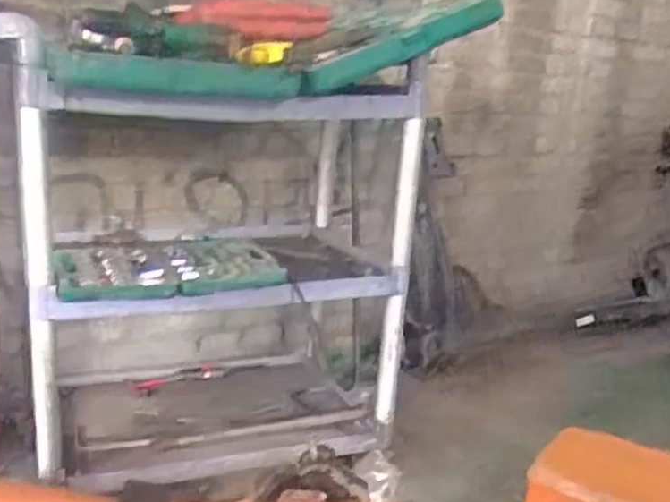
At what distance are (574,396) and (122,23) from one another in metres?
1.51

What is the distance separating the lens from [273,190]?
1.77 metres

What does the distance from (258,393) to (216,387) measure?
0.09 metres

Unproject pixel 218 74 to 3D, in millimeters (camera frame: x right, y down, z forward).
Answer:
(-172, -258, 1052)

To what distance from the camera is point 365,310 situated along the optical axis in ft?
6.29

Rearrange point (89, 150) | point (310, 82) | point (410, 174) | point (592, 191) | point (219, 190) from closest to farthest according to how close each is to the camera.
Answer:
1. point (310, 82)
2. point (410, 174)
3. point (89, 150)
4. point (219, 190)
5. point (592, 191)

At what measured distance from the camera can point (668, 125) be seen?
2607 mm

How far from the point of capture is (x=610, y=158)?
8.388 ft

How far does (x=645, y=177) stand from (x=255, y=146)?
5.156 ft

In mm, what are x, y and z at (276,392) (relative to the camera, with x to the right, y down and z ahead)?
(-129, 311, 1545)

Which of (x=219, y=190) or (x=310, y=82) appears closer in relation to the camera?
(x=310, y=82)

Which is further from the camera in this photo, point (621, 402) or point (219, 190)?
point (621, 402)

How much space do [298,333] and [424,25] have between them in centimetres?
99.6

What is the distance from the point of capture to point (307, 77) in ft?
3.70

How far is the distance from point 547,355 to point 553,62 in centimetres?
106.5

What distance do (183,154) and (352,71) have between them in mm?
650

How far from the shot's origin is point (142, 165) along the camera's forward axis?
157.0cm

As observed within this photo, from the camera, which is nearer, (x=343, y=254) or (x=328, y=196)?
(x=343, y=254)

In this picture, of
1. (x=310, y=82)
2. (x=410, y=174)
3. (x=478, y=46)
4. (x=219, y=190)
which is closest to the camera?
(x=310, y=82)

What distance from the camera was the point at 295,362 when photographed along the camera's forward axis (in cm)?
174.3

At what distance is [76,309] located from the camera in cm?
110.5

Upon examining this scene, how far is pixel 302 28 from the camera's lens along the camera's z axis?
4.057 feet

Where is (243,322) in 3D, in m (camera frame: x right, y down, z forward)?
(-0.236, 0.184, 1.814)
